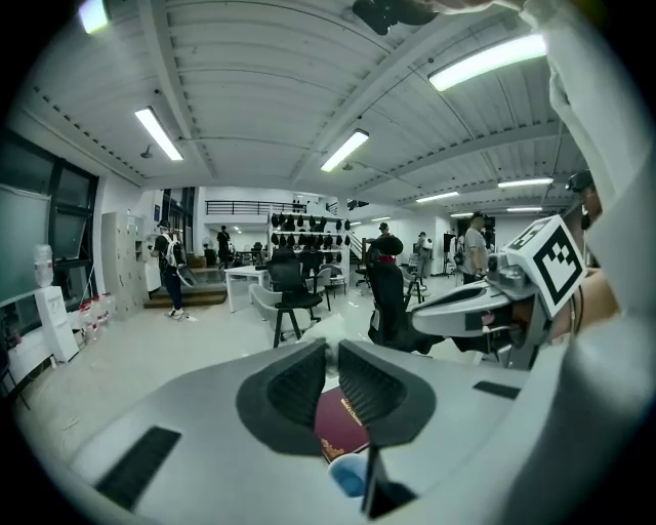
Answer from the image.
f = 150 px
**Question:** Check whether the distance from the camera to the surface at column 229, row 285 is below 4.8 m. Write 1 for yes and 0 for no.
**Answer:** 1

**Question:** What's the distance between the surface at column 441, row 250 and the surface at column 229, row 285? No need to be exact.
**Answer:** Just about 5.8 m.

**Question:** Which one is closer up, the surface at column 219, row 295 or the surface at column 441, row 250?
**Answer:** The surface at column 219, row 295.

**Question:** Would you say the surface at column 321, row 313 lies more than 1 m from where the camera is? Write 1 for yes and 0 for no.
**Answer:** 1

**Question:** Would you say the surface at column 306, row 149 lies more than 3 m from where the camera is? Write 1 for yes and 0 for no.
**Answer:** 0

